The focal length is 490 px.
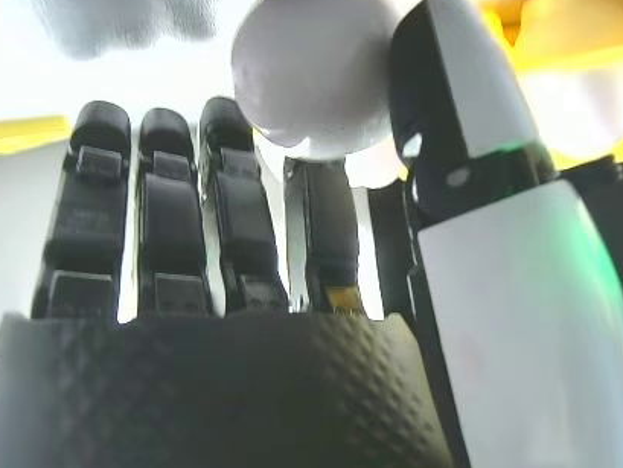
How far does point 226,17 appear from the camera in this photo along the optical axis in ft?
0.506

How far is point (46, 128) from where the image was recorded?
0.824 ft

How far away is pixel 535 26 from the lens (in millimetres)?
155

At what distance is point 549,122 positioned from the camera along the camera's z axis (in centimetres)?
16.9

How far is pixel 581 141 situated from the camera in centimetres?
16.8

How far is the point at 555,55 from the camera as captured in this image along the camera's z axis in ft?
0.488
